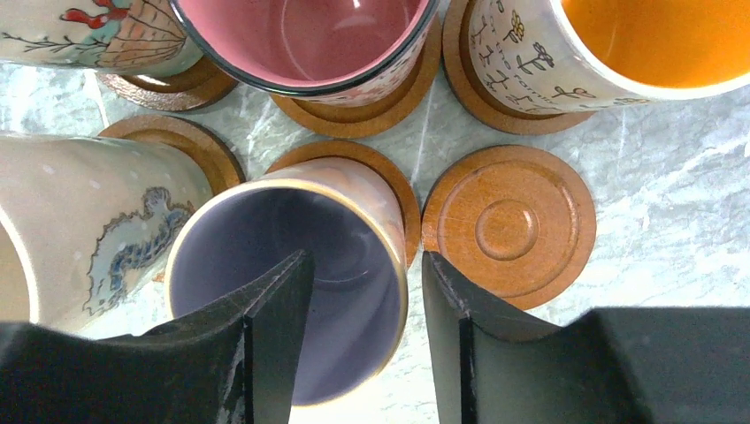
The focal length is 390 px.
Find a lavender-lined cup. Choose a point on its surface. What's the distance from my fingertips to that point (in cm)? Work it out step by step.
Where the fingertips would meet: at (367, 258), depth ≈ 14.9 cm
Lavender-lined cup: at (318, 207), depth ≈ 24.6 cm
Ahead = object depth − fingertip depth = 24.6 − 14.9 = 9.7 cm
Right of the fingertips ≈ -3.5 cm
Down from the fingertips ≈ -2.1 cm
Distance = √(ahead² + right² + down²) = √(9.7² + (-3.5)² + (-2.1)²) = 10.5 cm
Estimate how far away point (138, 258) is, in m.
0.16
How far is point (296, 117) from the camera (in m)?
0.23
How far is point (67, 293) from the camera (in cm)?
12.3
